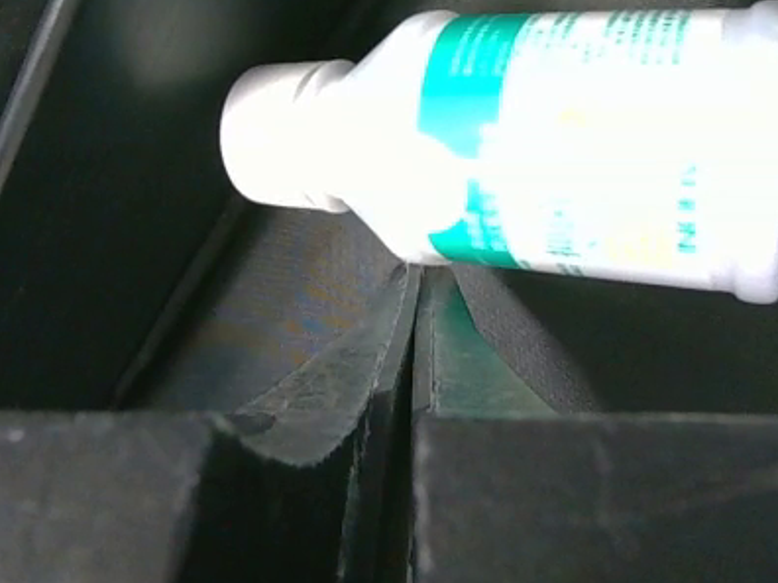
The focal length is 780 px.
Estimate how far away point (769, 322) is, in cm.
15.0
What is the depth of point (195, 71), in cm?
14.1
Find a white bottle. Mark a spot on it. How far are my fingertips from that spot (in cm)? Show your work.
Where the fingertips would meet: pixel (423, 282), depth ~ 14.9 cm
White bottle: pixel (608, 146), depth ~ 10.5 cm
Ahead = object depth - fingertip depth = 10.5 - 14.9 = -4.4 cm
Right of the fingertips ~ 2.7 cm
Down from the fingertips ~ -2.4 cm
Total distance = sqrt(ahead**2 + right**2 + down**2) = sqrt((-4.4)**2 + 2.7**2 + (-2.4)**2) = 5.7 cm
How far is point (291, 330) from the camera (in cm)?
20.3
